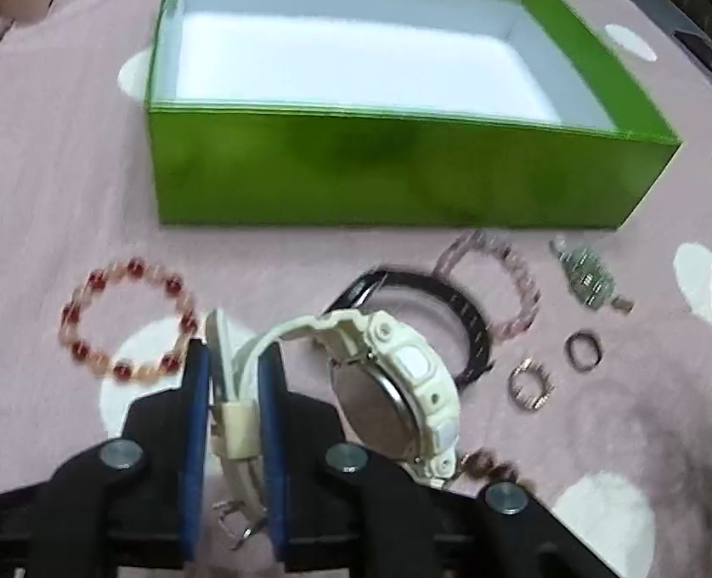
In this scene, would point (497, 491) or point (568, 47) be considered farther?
point (568, 47)

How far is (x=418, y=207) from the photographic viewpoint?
0.25 m

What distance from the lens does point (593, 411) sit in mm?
232

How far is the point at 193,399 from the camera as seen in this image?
0.09 metres

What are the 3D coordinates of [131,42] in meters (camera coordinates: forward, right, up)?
(0.303, -0.148, 0.168)

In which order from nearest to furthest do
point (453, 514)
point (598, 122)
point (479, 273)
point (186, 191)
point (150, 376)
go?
point (453, 514), point (150, 376), point (186, 191), point (479, 273), point (598, 122)

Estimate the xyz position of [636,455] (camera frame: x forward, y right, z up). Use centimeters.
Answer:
(22.5, 14.4, -8.5)

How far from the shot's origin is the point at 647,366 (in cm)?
25.5

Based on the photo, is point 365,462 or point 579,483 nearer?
point 365,462

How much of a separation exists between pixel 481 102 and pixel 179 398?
311 millimetres

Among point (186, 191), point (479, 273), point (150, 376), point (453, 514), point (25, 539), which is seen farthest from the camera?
point (479, 273)

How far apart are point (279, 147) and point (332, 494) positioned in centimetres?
15.4

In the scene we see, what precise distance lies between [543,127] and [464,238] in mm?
73

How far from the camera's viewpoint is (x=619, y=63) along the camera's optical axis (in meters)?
0.28

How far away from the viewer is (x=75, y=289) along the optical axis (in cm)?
20.3

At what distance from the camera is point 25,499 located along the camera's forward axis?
65 mm

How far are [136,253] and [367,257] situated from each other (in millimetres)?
108

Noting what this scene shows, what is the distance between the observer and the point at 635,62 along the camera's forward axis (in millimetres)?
463

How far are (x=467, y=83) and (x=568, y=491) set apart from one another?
27.1 cm

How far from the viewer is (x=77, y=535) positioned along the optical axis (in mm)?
56

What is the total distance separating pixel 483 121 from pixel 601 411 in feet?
0.49

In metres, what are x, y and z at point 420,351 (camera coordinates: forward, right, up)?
(0.127, 0.016, -0.015)

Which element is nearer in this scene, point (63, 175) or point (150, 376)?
point (150, 376)
